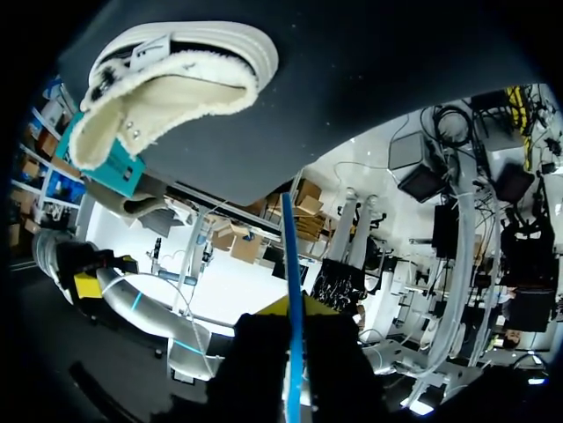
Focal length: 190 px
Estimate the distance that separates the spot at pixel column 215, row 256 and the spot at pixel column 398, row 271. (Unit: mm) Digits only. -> 4324
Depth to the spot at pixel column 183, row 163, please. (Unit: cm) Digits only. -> 42.3
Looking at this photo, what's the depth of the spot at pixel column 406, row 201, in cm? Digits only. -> 166.0
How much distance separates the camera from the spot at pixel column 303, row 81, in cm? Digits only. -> 12.9
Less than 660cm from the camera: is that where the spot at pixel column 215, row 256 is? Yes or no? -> yes
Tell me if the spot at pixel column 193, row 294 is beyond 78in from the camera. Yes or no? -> yes
